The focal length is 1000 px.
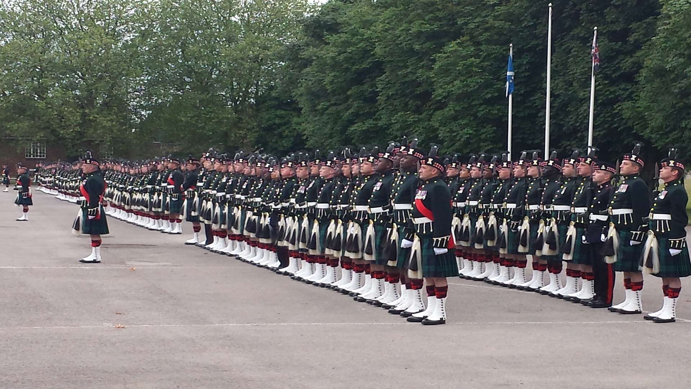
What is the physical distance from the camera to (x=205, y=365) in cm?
840

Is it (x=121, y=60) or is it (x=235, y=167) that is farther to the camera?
(x=121, y=60)

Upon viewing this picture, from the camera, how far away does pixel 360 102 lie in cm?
4675

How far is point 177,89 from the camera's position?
67812mm

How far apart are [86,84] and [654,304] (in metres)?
60.8

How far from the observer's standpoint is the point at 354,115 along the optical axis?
47.2m

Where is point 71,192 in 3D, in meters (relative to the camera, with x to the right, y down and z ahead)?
(-14.03, -0.10, 51.19)

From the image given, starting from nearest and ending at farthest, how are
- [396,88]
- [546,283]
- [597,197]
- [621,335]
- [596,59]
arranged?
1. [621,335]
2. [597,197]
3. [546,283]
4. [596,59]
5. [396,88]

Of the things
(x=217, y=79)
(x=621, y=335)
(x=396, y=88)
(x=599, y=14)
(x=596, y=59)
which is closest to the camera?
(x=621, y=335)

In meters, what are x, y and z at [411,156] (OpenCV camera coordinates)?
(0.78, -0.45, 11.88)

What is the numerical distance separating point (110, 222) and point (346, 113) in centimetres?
1702

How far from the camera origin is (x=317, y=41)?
5375cm

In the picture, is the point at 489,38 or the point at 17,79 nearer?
the point at 489,38

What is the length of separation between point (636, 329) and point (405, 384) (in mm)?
4117

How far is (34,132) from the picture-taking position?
70.5m

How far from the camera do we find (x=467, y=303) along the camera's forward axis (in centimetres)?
1288

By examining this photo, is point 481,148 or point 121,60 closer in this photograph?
point 481,148

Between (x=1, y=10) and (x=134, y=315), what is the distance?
6623 centimetres

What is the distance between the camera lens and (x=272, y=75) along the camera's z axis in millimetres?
64500

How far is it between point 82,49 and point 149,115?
6.87 meters

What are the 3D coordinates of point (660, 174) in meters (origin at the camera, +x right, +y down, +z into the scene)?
(3.70, -0.23, 11.73)

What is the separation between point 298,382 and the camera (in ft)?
25.3

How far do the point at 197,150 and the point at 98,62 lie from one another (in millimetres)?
8869
